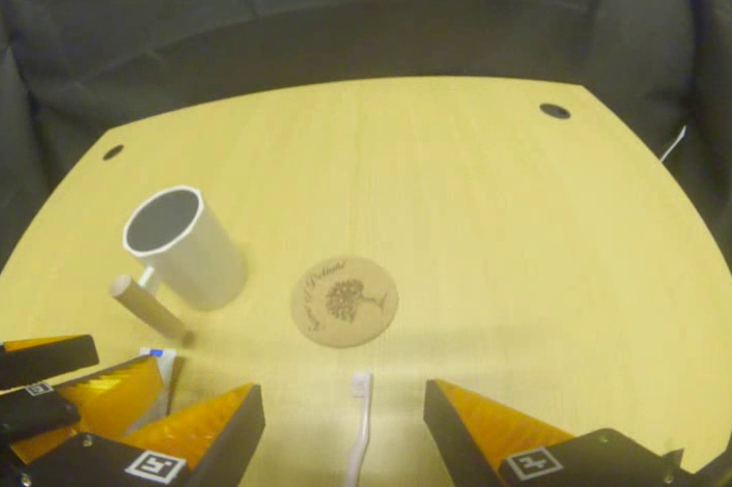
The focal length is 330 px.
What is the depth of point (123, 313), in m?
0.30
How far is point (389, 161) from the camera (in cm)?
42.2
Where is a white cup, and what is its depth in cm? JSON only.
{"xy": [206, 267], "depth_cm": 25.7}
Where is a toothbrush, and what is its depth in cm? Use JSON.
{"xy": [363, 379], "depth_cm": 23.8}
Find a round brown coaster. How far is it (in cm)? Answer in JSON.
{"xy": [344, 293], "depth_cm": 29.2}
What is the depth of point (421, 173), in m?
0.40
